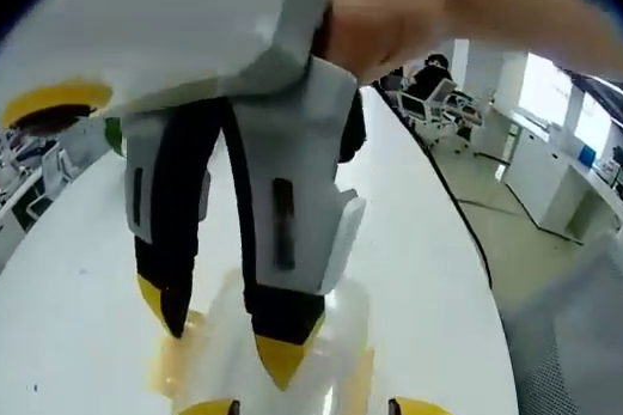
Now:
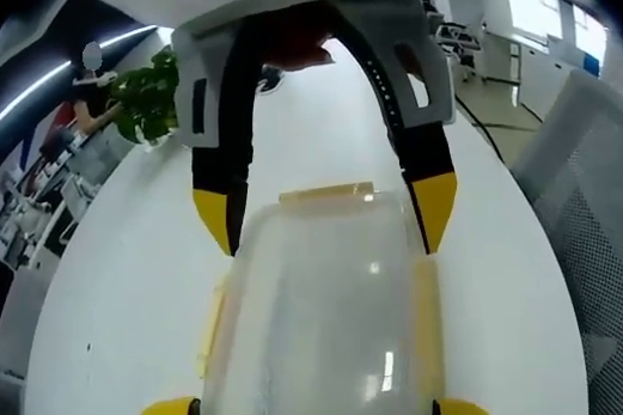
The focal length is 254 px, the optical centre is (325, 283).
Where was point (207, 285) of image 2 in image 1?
[171, 386]
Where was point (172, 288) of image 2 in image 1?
[132, 371]
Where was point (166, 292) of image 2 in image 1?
[125, 371]
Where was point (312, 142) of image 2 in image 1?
hidden
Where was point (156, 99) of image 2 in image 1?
hidden
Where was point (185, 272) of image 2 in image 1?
[147, 357]
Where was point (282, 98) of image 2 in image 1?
hidden
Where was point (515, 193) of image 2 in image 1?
[498, 343]
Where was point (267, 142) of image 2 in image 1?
hidden
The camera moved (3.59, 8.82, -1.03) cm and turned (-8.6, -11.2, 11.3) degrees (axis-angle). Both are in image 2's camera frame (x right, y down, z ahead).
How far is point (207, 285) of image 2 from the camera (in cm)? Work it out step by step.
In image 1: (171, 386)
Lens distortion: too large to triangulate
Depth by eye ~ 24.5 cm
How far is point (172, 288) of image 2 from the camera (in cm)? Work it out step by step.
In image 1: (132, 371)
Lens distortion: too large to triangulate
Depth by eye ~ 26.0 cm
